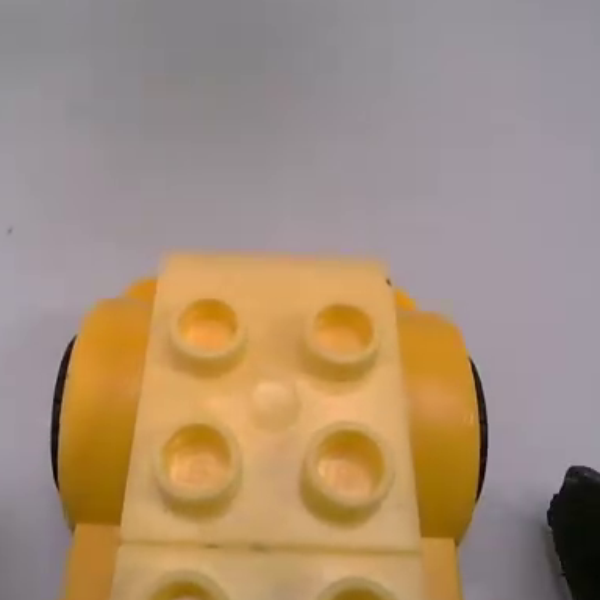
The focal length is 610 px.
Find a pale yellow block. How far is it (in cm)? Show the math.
Location: (274, 355)
Opposite edges: (141, 398), (407, 406)
Span in pixels = √((407 − 141)² + (406 − 398)²) = 266 px
Actual span ≈ 3.1 cm
Distance from the camera = focal length × actual span / span in pixels = 610 × 3.1 / 266 = 7.1 cm
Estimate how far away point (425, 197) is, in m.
0.15
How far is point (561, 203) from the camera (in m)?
0.15
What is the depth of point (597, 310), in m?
0.13
